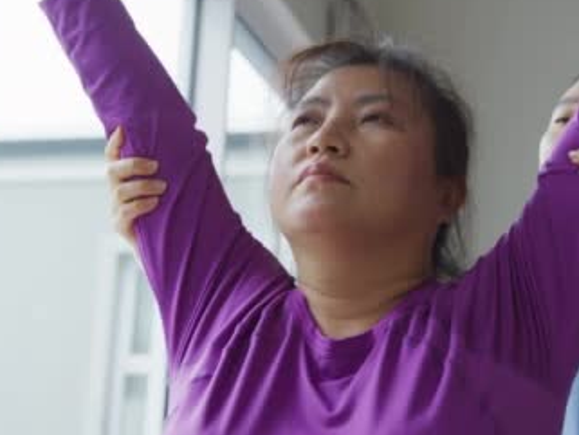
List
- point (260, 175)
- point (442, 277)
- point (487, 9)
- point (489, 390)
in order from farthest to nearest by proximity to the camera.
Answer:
1. point (487, 9)
2. point (260, 175)
3. point (442, 277)
4. point (489, 390)

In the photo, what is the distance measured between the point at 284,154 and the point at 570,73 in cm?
225

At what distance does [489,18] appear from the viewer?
3.05 meters

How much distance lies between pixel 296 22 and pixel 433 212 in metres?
1.56

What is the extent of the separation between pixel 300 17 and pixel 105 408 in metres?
0.97

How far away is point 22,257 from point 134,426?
1.41ft

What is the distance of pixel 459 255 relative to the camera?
1.02 meters

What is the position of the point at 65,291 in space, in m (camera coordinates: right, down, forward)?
(-0.42, 0.14, 2.02)

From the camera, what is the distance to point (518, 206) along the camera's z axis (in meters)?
2.86

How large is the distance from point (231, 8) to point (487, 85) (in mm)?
1149

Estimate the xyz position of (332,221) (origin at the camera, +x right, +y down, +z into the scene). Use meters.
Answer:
(0.03, 0.00, 0.78)

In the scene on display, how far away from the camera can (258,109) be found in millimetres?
2503

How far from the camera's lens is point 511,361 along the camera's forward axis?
0.68m

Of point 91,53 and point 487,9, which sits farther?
point 487,9

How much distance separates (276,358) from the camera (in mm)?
750

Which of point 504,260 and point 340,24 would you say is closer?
point 504,260

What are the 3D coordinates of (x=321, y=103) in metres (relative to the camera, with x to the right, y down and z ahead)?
(0.03, -0.09, 0.86)

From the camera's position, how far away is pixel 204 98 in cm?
206

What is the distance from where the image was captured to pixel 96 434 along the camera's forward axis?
204cm

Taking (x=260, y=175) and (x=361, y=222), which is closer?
(x=361, y=222)

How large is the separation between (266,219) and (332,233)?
1.63 meters

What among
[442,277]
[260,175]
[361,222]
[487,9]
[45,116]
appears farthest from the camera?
[487,9]

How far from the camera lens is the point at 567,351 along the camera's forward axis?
27.4 inches
